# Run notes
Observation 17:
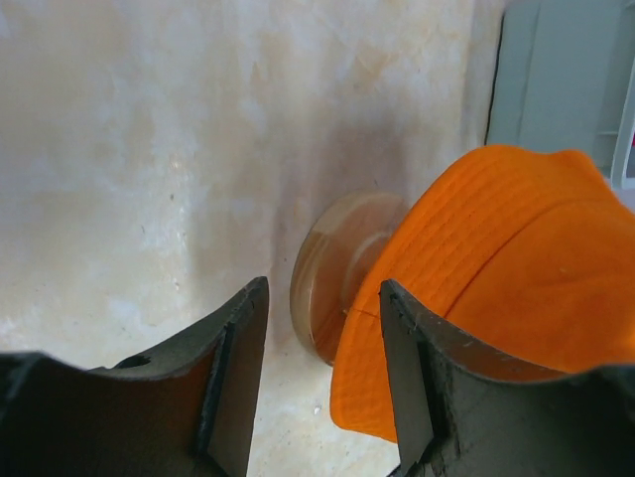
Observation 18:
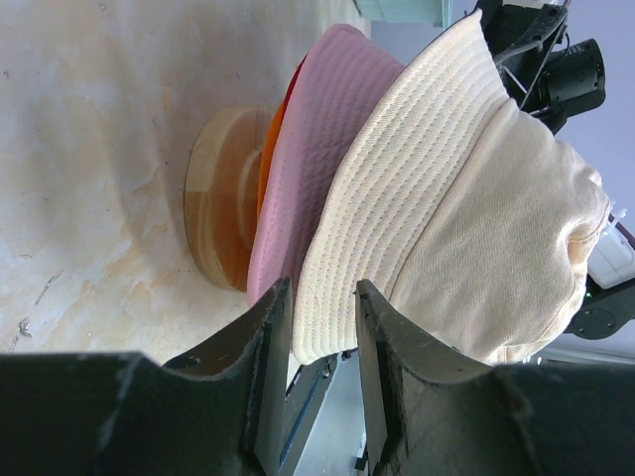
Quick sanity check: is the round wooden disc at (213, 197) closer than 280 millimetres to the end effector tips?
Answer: yes
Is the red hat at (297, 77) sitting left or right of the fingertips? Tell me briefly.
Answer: Easy: left.
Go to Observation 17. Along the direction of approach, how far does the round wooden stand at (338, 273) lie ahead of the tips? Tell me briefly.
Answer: Roughly 87 millimetres ahead of the tips.
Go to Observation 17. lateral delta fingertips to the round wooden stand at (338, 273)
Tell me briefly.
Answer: About 10 millimetres right.
